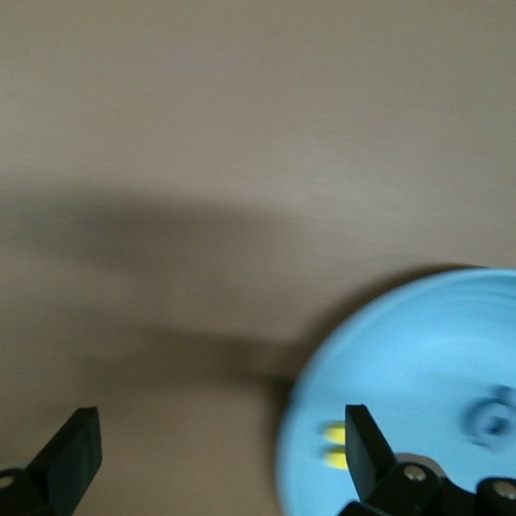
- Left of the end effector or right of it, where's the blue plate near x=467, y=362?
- Right, I think.
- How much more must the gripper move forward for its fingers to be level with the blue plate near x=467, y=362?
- Roughly 0.055 m.
